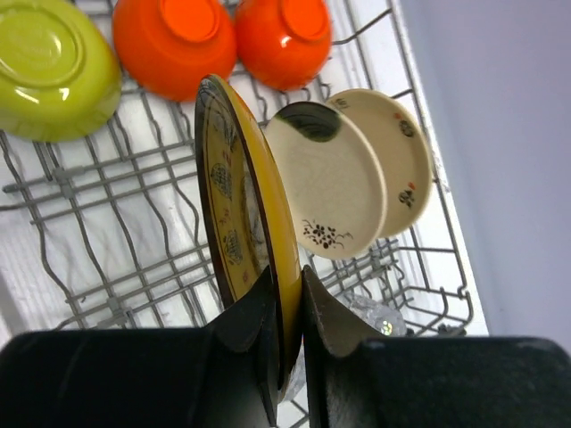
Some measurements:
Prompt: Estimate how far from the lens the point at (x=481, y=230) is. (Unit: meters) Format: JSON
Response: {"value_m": 0.551}

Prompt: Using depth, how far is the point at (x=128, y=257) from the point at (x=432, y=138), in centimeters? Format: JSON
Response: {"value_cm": 43.1}

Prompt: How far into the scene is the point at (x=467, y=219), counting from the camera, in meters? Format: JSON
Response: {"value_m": 0.554}

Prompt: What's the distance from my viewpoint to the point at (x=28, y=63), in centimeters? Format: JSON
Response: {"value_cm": 23.6}

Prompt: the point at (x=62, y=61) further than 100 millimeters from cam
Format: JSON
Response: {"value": true}

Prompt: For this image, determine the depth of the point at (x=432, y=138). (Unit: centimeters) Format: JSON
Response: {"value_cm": 51.2}

